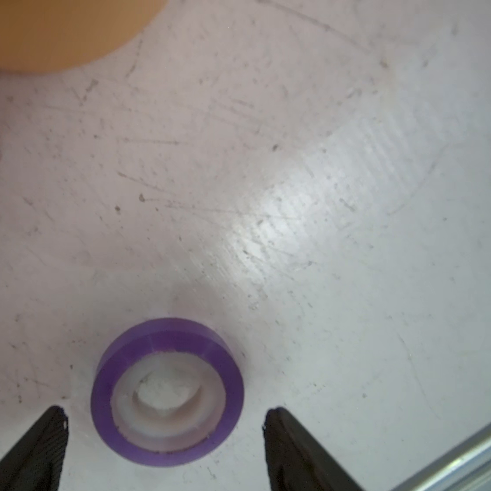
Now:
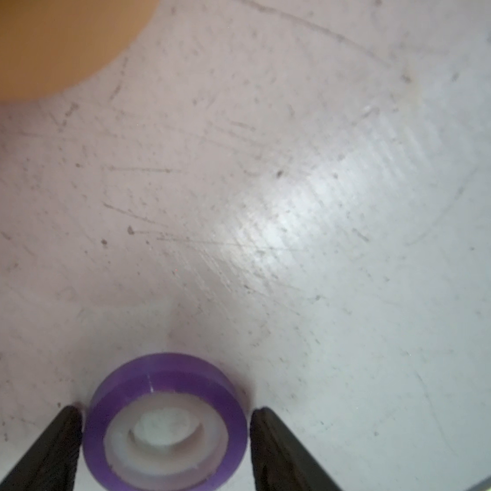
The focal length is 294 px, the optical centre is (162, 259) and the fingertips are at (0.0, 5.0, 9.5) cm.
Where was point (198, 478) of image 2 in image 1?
[199, 438]
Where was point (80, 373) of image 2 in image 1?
[92, 335]
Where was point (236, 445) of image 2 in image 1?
[233, 403]
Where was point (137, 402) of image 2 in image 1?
[140, 363]
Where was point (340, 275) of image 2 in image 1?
[330, 242]
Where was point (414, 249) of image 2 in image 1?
[394, 219]
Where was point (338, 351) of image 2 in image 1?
[328, 314]
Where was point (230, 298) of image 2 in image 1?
[231, 263]
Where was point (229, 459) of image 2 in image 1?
[227, 417]
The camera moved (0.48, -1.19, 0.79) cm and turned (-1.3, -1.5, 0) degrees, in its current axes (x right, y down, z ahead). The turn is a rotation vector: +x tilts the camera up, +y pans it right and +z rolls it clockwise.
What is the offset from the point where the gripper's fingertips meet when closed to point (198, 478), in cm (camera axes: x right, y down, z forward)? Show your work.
Same point in image 1: (199, 438)
Lens distortion: small
Without the rotation = (199, 438) rotated by (1.3, 1.5, 0) degrees = (206, 430)
Shift in y = 430 − 478 = -48 px
Pixels from centre = 430 − 259 = 171 px
Depth = (focal length × move down − pixels from centre × move ahead) / shift = (294 × (-1.19) − 171 × 0.79) / (-48) = (-349.86 − 135.09) / (-48) = -484.95 / (-48) = 10.1 cm
Right of the camera ≈ 1.2 cm
Down from the camera ≈ 7.1 cm
From the fingertips = (right, down, depth) − fingertips = (1.2, 7.1, 10.1) − (0.0, 5.0, 9.5) = (1.2, 2.1, 0.6) cm
If I closed now, would that point be between the fingertips? no
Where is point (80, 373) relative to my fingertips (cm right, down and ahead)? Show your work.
Same point in image 1: (92, 335)
Lens distortion: small
Without the rotation = (92, 335) rotated by (1.3, 1.5, 0) degrees = (100, 328)
Shift in y = 328 − 373 = -45 px
Pixels from centre = 328 − 259 = 69 px
Depth = (focal length × move down − pixels from centre × move ahead) / shift = (294 × (-1.19) − 69 × 0.79) / (-45) = (-349.86 − 54.51) / (-45) = -404.37 / (-45) = 9.0 cm
Right of the camera ≈ -2.5 cm
Down from the camera ≈ 3.3 cm
From the fingertips = (right, down, depth) − fingertips = (-2.5, 3.3, 9.0) − (0.0, 5.0, 9.5) = (-2.5, -1.7, -0.5) cm
If I closed now, would that point be between the fingertips? no
